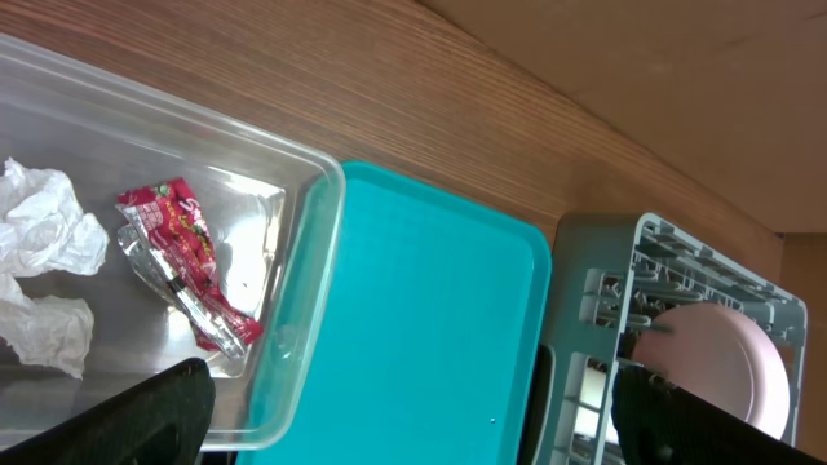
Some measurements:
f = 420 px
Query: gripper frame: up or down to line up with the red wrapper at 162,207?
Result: Down.
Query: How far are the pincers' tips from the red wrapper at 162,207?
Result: About 26.2 centimeters.
